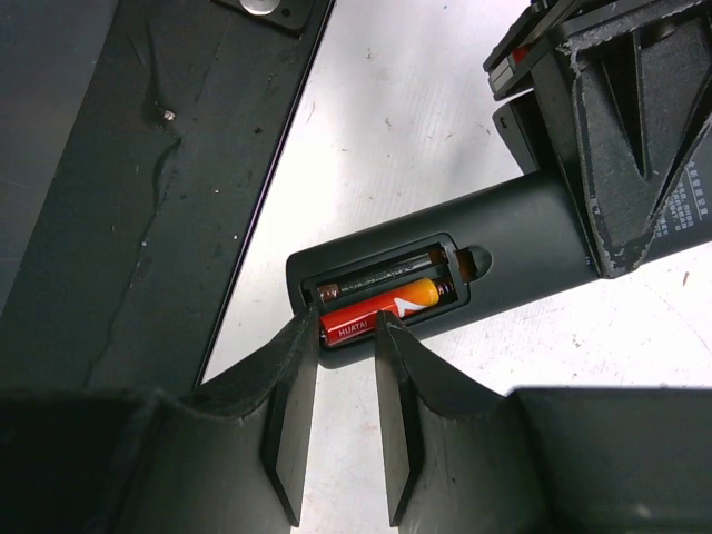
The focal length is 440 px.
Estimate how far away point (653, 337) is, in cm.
35.7
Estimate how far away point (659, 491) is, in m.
0.030
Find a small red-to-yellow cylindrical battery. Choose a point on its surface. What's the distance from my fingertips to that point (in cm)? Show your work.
Where the fingertips would meet: at (345, 320), depth ≈ 14.9 cm
Small red-to-yellow cylindrical battery: at (347, 323), depth ≈ 15.2 cm
Ahead = object depth - fingertip depth = 15.2 - 14.9 = 0.3 cm
Right of the fingertips ≈ 0.1 cm
Down from the fingertips ≈ 0.1 cm
Distance = √(ahead² + right² + down²) = √(0.3² + 0.1² + 0.1²) = 0.3 cm
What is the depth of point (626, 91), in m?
0.141
